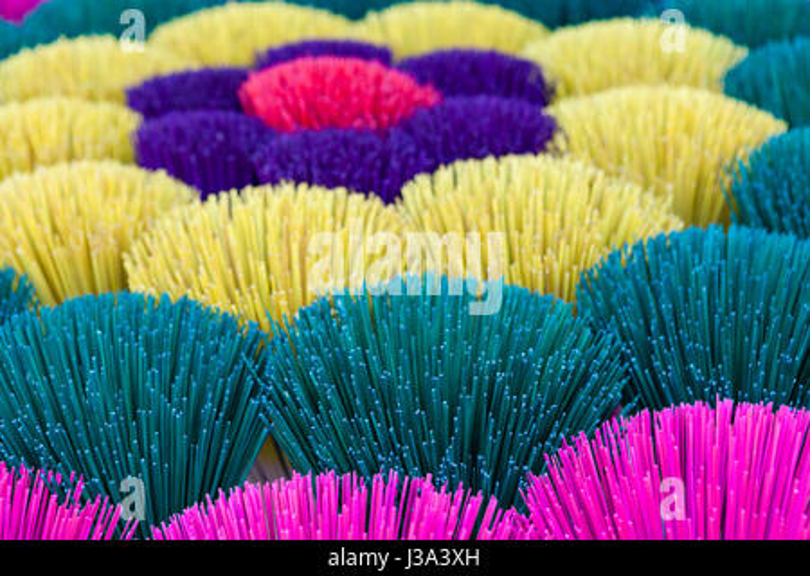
In camera coordinates, the pink incense stick bundle at <344, 512> has a depth of 946 mm.
